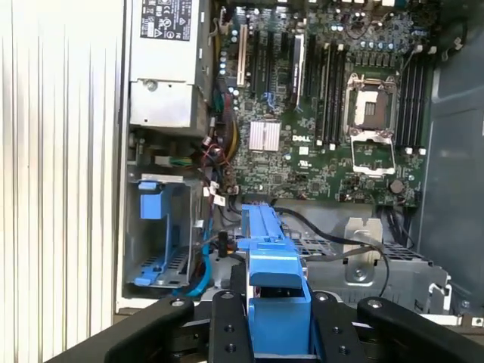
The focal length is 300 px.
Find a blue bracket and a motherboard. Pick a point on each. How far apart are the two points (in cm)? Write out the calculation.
Blue bracket: pixel (274, 264), depth: about 11.5 cm
Motherboard: pixel (328, 79), depth: about 44.3 cm
Difference across the image: about 22.1 cm
Depth difference = 44.3 - 11.5 = 32.8 cm
Distance = sqrt(difference across the image^2 + depth difference^2) = sqrt(22.1^2 + 32.8^2) = 39.6 cm
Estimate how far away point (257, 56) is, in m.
0.442
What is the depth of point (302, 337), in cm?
10.7
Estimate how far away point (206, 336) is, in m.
0.106
